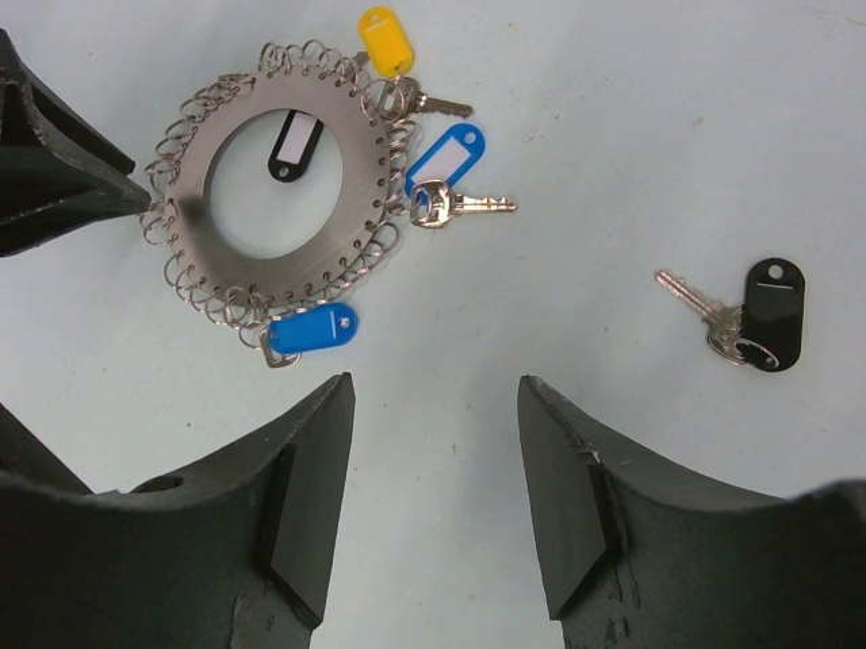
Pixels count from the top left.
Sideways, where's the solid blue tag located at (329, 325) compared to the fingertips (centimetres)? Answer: left by 5.4
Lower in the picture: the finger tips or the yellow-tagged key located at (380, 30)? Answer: the finger tips
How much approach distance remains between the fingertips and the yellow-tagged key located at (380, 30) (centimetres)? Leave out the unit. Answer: 23.1
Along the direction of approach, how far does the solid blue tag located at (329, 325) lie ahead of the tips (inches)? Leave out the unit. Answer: 3.4
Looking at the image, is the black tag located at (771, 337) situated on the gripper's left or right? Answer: right
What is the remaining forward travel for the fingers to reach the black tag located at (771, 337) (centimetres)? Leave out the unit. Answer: 5.2
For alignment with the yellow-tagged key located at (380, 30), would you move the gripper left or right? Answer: left
